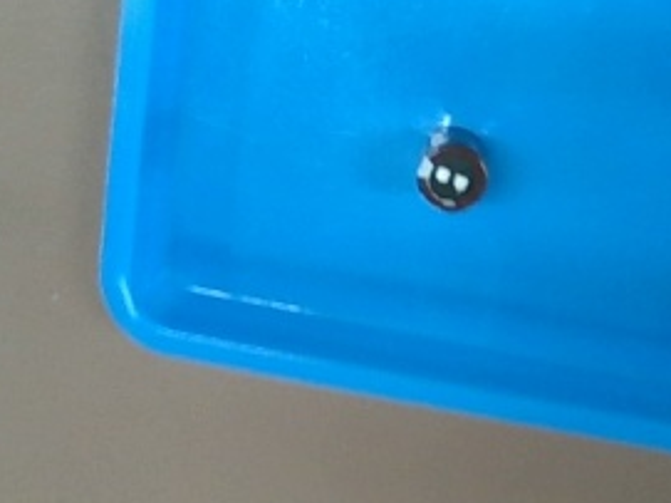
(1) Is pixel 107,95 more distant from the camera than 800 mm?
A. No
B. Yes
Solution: A
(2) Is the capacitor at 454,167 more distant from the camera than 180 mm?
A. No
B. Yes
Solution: B
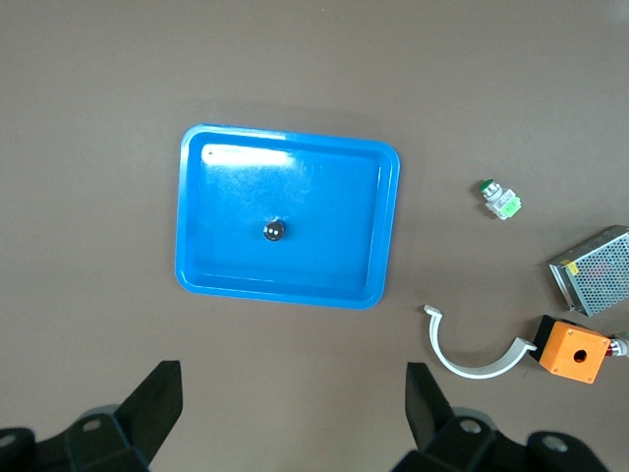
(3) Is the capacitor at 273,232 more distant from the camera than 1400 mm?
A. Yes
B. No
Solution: B
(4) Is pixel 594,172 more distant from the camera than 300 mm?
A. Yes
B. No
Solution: A
